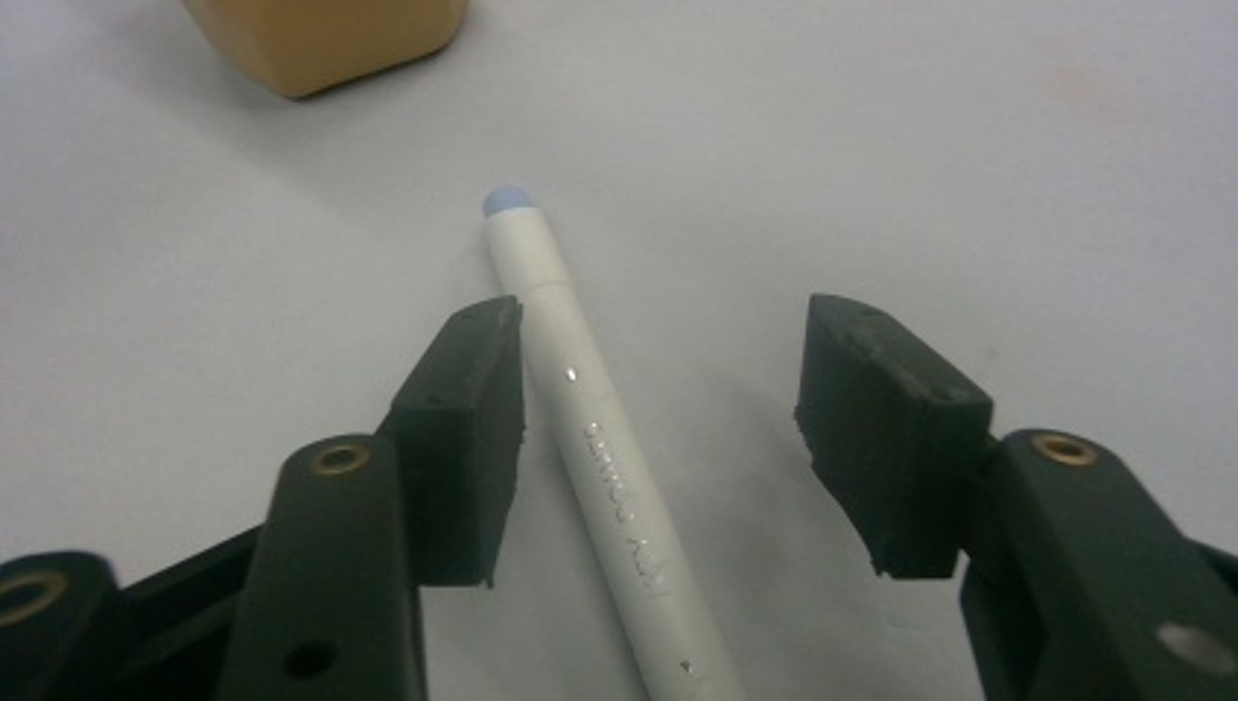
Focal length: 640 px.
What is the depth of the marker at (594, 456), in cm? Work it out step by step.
Physical size ≈ 1.2 cm
Opposite edges: (568, 468), (635, 439)
Size in pixels = √((635 - 568)² + (468 - 439)²) = 73 px
Depth = focal length × physical size / size in pixels = 640 × 1.2 / 73 = 10.5 cm
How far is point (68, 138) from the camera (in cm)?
15.0
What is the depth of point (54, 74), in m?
0.163
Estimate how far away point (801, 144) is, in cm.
15.3
